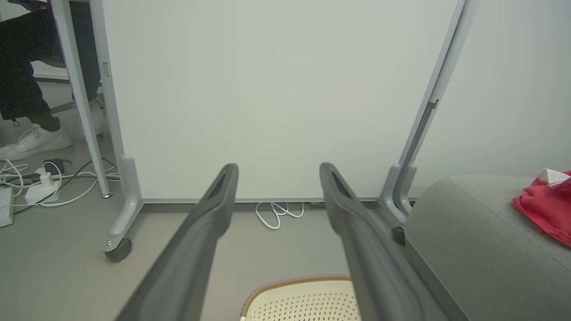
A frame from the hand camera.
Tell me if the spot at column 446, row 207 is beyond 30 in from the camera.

no

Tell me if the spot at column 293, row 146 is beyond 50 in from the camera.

no

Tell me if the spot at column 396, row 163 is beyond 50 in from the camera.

no

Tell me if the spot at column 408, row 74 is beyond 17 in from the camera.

yes

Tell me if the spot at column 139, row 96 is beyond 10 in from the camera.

yes

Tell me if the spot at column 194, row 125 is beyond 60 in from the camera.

no

